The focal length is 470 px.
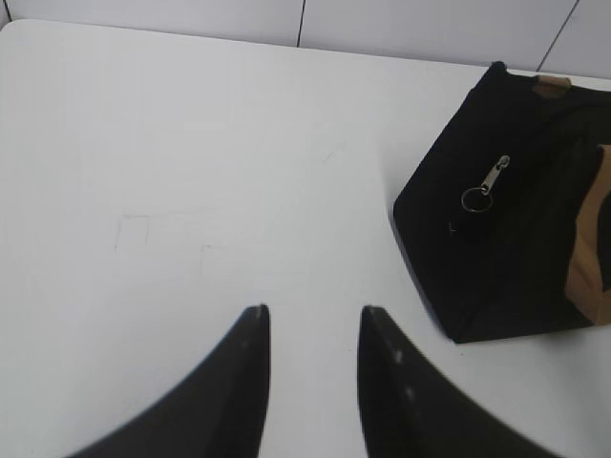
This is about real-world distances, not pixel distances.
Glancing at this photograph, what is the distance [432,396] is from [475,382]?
31.5 centimetres

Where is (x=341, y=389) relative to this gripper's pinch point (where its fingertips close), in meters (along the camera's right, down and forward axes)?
(0.021, 0.091, 0.214)

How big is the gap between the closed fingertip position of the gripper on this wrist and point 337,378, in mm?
235

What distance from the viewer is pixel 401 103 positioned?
1.927 ft

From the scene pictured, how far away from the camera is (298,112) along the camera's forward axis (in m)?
0.54

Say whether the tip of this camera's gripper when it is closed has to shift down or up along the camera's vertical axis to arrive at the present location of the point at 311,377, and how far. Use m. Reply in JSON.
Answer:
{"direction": "down", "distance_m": 0.083}

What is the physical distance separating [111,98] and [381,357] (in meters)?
0.49

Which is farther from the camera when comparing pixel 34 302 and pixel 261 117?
pixel 261 117

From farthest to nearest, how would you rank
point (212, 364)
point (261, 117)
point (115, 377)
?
point (261, 117)
point (115, 377)
point (212, 364)

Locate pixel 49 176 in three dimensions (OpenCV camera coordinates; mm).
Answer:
(-229, -34, 418)

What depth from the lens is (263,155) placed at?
48.5 centimetres

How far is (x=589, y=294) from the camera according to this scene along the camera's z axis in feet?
1.05

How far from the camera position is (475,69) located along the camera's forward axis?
0.67 metres

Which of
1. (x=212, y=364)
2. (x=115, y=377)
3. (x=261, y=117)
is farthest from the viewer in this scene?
(x=261, y=117)

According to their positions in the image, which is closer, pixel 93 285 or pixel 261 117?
pixel 93 285

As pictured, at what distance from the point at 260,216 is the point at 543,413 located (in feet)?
0.90

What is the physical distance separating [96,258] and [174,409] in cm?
33.1

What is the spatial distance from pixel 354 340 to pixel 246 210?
0.15 metres

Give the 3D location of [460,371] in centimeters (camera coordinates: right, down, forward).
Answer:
(11.7, 12.0, 36.2)

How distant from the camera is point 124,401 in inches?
12.02

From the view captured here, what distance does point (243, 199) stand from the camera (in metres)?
0.44

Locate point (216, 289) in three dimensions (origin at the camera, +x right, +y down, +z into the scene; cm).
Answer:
(-7.2, 5.8, 36.8)

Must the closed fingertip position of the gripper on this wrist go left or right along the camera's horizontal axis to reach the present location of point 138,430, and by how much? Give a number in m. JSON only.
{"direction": "left", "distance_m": 0.026}

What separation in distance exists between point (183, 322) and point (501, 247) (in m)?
0.23

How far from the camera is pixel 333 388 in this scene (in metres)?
0.33

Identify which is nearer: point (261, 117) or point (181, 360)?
point (181, 360)

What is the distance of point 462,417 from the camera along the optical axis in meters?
0.07
